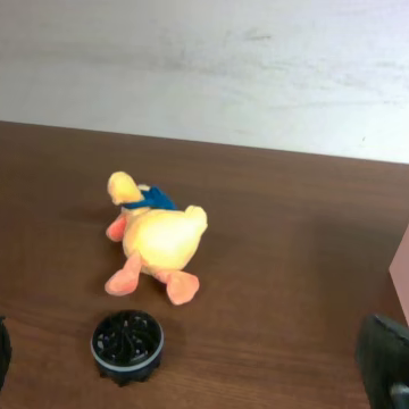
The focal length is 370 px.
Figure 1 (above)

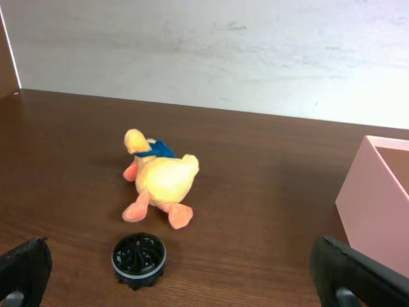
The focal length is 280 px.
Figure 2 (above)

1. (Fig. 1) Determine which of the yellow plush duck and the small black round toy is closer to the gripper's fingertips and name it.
the small black round toy
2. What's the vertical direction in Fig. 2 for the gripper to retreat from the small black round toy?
up
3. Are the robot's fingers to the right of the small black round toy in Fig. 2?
yes
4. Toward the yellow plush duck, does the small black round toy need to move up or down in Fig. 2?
up
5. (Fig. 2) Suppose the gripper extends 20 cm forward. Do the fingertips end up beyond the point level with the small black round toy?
yes
